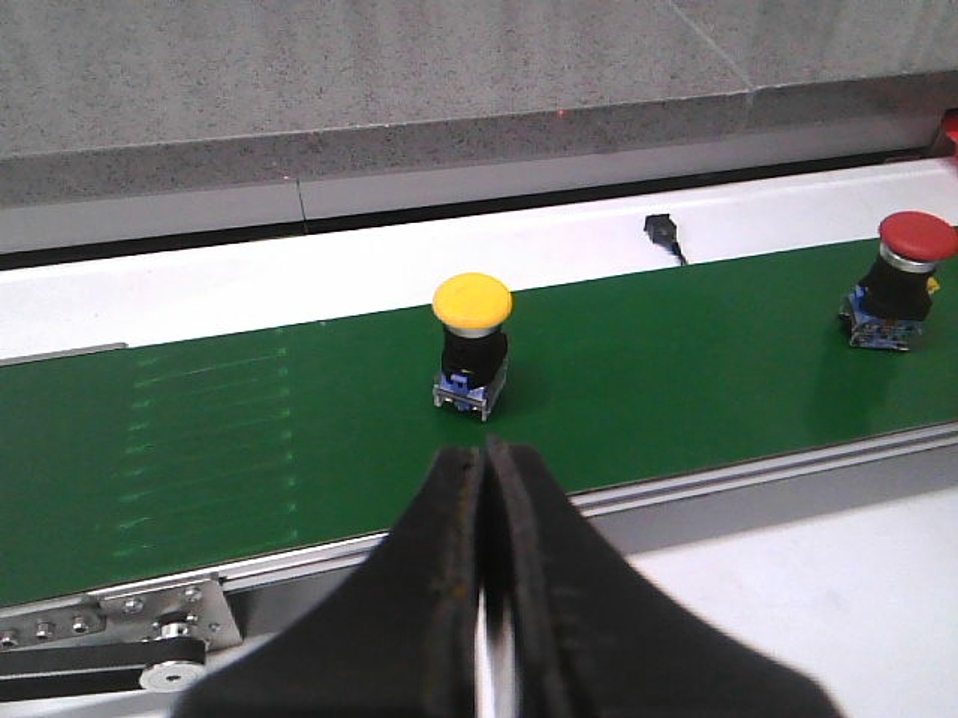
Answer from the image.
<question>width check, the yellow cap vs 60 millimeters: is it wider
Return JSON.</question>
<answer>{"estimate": false}</answer>
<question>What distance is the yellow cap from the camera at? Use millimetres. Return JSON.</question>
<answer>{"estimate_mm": 341}</answer>
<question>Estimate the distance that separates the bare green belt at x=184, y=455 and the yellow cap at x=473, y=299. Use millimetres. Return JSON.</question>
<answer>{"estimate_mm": 167}</answer>
